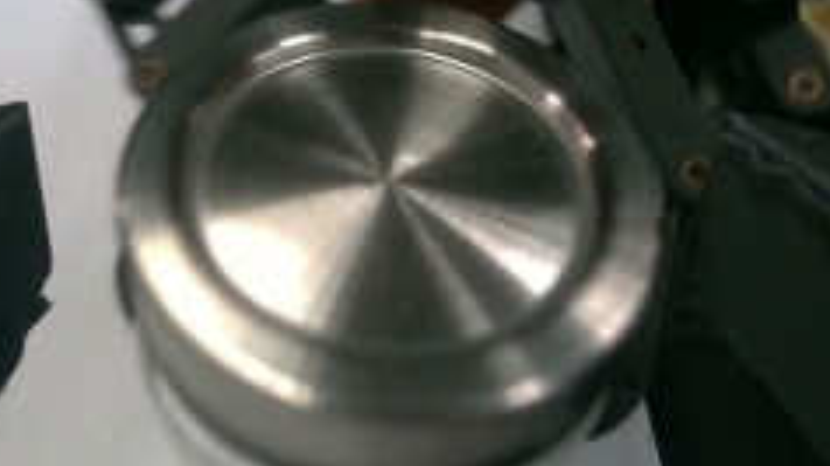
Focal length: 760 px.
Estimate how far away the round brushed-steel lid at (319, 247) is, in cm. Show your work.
Actual size ≈ 6.6 cm
Endpoints: (127, 247), (660, 247)
Size in pixels = 660 - 127 = 533 px
Distance = focal length · actual size / size in pixels = 760 · 6.6 / 533 = 9.4 cm
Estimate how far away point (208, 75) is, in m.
0.109
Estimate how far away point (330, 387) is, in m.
0.085
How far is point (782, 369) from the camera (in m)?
0.082
